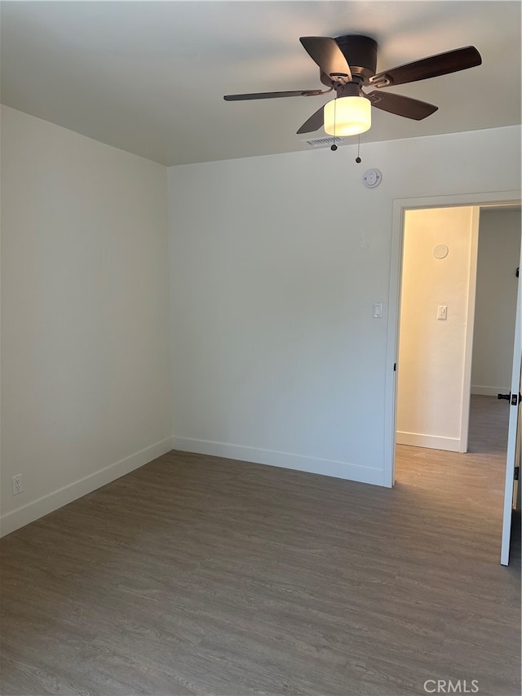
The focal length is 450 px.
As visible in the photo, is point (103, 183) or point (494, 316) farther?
point (494, 316)

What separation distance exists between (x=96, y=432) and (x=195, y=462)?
96cm

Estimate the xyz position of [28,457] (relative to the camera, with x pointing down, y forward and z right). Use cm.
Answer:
(71, 292, -151)

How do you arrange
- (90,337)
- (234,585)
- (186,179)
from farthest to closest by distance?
(186,179) → (90,337) → (234,585)

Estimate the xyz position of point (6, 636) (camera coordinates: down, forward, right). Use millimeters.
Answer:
(1278, 2004, -1128)

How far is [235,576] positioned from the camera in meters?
2.42

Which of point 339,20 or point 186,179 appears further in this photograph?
point 186,179

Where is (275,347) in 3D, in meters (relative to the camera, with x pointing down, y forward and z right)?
(-0.01, 3.83, 0.12)

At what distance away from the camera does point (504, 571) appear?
2455 millimetres

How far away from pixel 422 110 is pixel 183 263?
8.42 ft

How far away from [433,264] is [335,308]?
52.1 inches

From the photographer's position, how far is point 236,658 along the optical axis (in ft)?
6.19

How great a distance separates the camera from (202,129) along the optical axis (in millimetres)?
3027

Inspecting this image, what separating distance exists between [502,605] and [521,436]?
950mm

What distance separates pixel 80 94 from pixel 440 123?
7.11 ft

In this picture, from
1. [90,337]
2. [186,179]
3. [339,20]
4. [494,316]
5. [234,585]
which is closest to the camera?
[339,20]

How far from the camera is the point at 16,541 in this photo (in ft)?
9.01

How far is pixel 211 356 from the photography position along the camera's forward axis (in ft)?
13.5

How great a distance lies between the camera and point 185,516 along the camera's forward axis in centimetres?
305

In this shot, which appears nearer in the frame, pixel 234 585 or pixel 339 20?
pixel 339 20

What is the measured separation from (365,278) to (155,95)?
74.5 inches

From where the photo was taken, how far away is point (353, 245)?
3.46 metres

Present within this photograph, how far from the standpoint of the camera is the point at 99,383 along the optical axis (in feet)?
11.3
